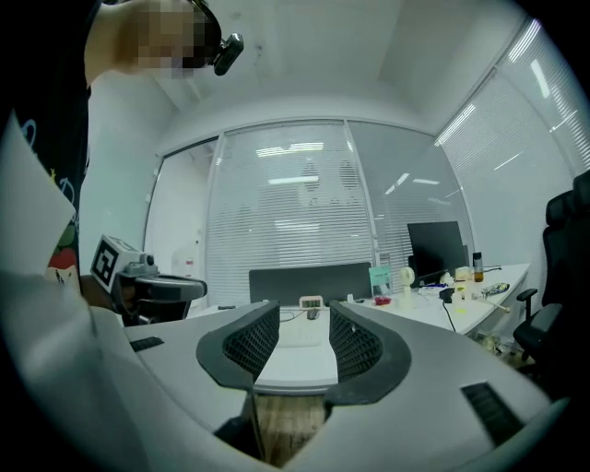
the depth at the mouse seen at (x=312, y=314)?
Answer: 637 millimeters
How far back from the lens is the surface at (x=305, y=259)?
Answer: 939 millimeters
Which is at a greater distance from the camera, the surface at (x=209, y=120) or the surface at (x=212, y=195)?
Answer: the surface at (x=209, y=120)
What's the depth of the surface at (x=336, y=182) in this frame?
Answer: 1061 millimeters
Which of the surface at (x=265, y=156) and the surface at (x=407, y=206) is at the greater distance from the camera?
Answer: the surface at (x=265, y=156)
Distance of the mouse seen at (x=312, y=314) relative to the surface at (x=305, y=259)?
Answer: 381 millimeters
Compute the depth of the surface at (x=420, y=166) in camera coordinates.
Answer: 1060 millimeters
